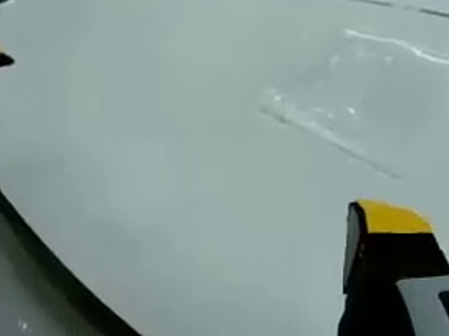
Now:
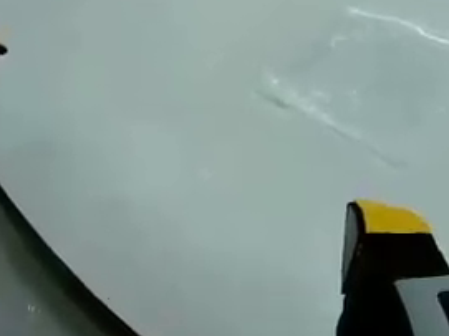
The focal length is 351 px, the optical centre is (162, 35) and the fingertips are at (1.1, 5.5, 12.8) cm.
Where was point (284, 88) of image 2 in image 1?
[284, 105]
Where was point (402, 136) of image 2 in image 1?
[400, 150]
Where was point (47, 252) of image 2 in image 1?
[45, 252]
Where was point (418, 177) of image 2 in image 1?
[416, 187]
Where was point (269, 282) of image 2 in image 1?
[271, 289]
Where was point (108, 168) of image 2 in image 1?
[111, 179]
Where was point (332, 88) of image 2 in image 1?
[331, 105]
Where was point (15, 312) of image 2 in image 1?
[13, 311]
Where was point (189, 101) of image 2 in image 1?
[191, 117]
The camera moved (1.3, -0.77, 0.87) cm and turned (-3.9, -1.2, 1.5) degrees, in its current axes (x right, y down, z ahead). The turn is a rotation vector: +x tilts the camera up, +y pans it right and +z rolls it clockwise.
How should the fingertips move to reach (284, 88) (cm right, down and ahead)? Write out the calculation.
Same point in image 1: (284, 105)
Lens distortion: too large to triangulate
Depth ~ 33.9 cm
Right of the camera ~ 12.4 cm
Down from the camera ~ 5.4 cm
From the fingertips = (right, down, depth) - fingertips = (12.4, 5.4, 33.9) - (1.1, 5.5, 12.8) = (11.3, -0.1, 21.1) cm
Would the fingertips close on that exact spot? no
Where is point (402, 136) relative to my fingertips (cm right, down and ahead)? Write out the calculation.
Same point in image 1: (400, 150)
Lens distortion: too large to triangulate
Depth ~ 24.3 cm
Right of the camera ~ 20.9 cm
Down from the camera ~ 8.8 cm
From the fingertips = (right, down, depth) - fingertips = (20.9, 8.8, 24.3) - (1.1, 5.5, 12.8) = (19.8, 3.3, 11.5) cm
Would the fingertips close on that exact spot? no
